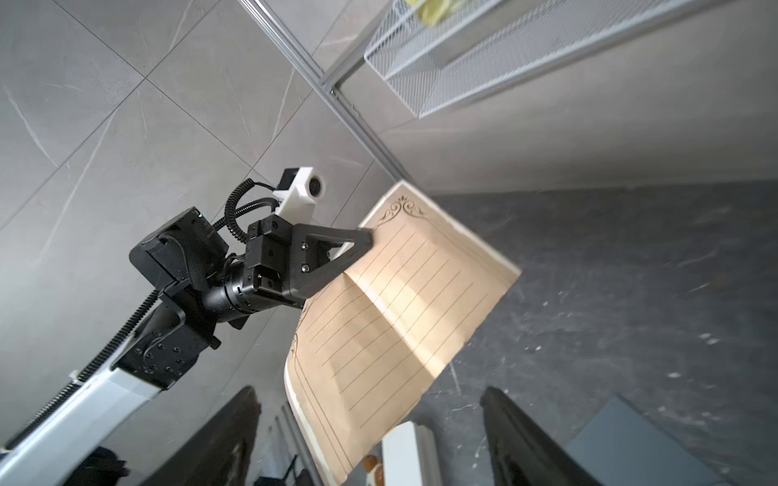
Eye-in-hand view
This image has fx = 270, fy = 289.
forward reach from the jaw tips to the letter paper at column 403, row 303 (cm): 11.6
fingertip-to-letter paper at column 403, row 303 lateral offset (cm): right by 2.2
